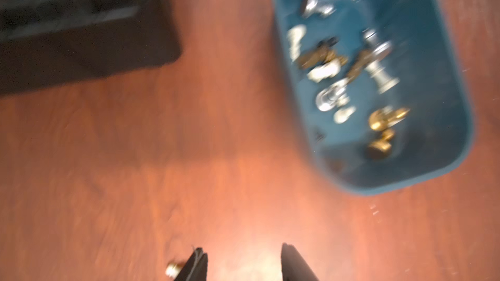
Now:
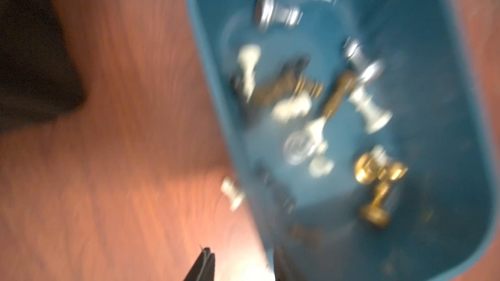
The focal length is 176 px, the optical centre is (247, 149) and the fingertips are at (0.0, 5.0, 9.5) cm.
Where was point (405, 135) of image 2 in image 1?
[407, 95]
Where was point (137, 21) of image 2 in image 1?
[219, 7]
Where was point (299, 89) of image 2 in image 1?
[329, 59]
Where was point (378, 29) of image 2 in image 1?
[389, 21]
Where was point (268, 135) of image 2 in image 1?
[306, 89]
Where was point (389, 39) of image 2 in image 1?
[397, 25]
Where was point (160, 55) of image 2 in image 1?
[233, 30]
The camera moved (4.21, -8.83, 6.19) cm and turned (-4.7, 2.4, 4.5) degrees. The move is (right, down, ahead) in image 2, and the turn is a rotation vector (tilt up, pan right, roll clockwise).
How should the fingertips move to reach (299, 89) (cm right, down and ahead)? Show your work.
In image 1: (329, 59)
Lens distortion: small, but non-square pixels can throw off triangulation
Estimated depth ≈ 16.7 cm
Right of the camera ≈ 5.0 cm
Down from the camera ≈ -5.3 cm
From the fingertips = (right, down, depth) − fingertips = (5.0, -5.3, 16.7) − (0.0, 5.0, 9.5) = (5.0, -10.3, 7.2) cm
Would the fingertips close on that exact spot? no
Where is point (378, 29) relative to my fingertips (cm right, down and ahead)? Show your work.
In image 1: (389, 21)
Lens distortion: small, but non-square pixels can throw off triangulation
Estimated depth ≈ 16.3 cm
Right of the camera ≈ 12.3 cm
Down from the camera ≈ -10.4 cm
From the fingertips = (right, down, depth) − fingertips = (12.3, -10.4, 16.3) − (0.0, 5.0, 9.5) = (12.3, -15.4, 6.8) cm
Would the fingertips close on that exact spot? no
